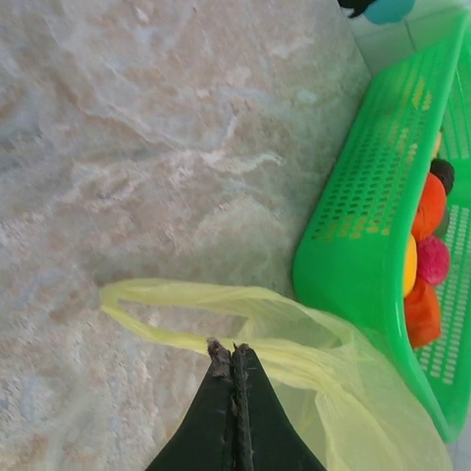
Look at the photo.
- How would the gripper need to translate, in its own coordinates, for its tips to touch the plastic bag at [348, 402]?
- You'd move 6.9 cm to the right, 11.8 cm down and 8.6 cm forward.
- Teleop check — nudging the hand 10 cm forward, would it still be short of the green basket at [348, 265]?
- yes
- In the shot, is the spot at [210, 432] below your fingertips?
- Yes.
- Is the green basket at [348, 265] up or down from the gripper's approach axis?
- In the tool frame, the vertical direction toward the green basket at [348, 265] is down.
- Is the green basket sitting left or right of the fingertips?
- right
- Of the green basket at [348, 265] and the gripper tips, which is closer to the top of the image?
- The green basket at [348, 265] is closer to the top edge than the gripper tips.
